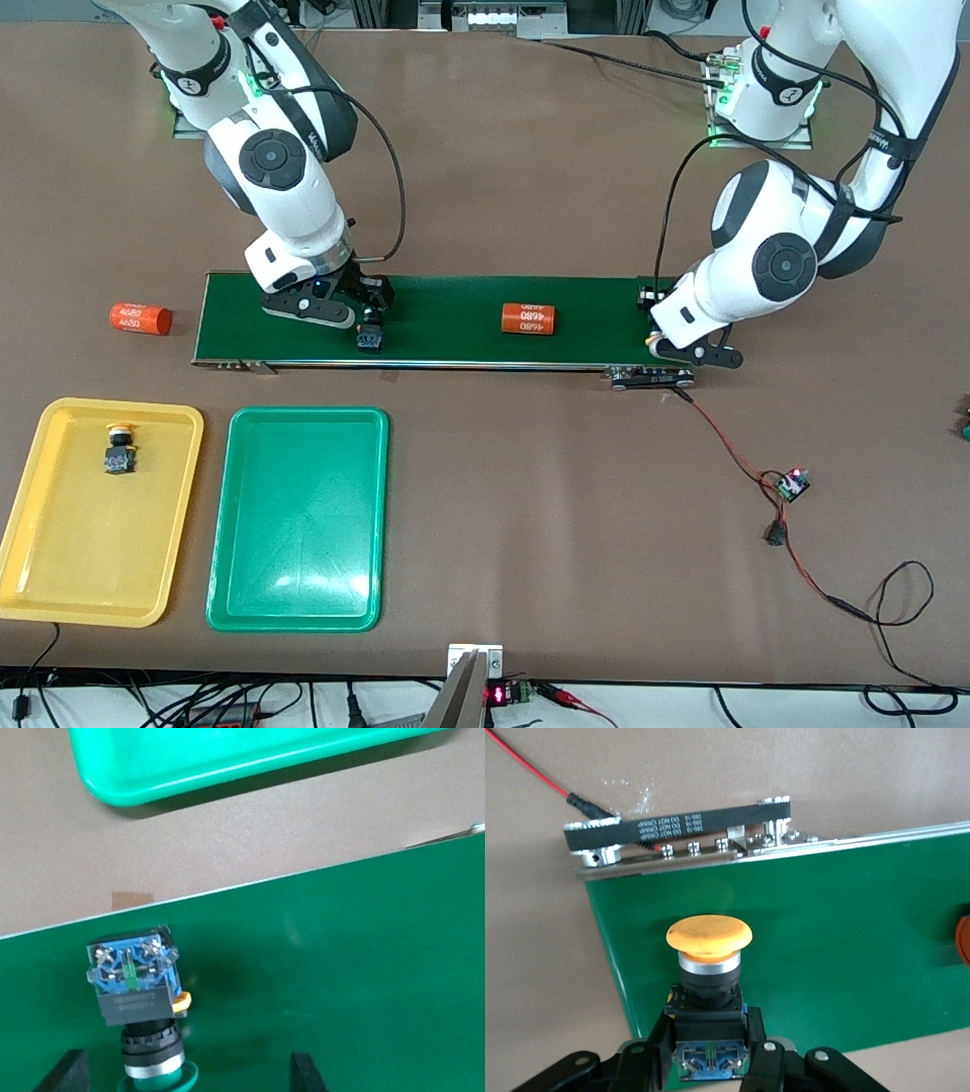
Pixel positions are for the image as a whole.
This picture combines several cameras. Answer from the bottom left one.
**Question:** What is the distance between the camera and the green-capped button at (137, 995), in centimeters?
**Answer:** ~15.1 cm

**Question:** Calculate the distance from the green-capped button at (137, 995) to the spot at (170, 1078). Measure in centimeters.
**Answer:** ~4.2 cm

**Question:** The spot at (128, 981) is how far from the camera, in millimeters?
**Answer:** ~151 mm

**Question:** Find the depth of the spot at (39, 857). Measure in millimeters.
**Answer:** ~259 mm

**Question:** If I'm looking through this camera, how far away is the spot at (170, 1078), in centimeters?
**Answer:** ~16.2 cm

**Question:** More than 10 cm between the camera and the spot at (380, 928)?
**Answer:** yes

